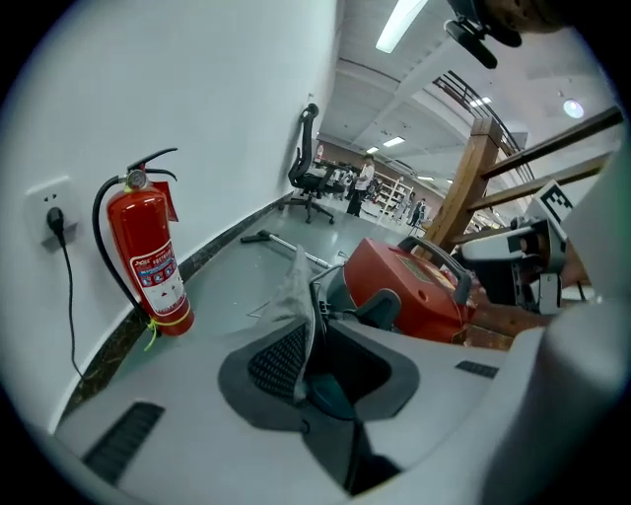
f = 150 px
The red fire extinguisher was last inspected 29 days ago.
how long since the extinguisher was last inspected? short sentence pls It was last inspected 29 days ago.
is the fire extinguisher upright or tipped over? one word Upright
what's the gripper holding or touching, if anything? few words A crumpled grey, cloth-like piece
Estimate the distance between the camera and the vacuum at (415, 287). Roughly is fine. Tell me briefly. 14 cm, roughly.
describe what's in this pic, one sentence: A fisheye view of an office-like room with a red fire extinguisher by a white wall, a red machine with a dark handle on the floor, an office chair, wooden railings and people in the background.
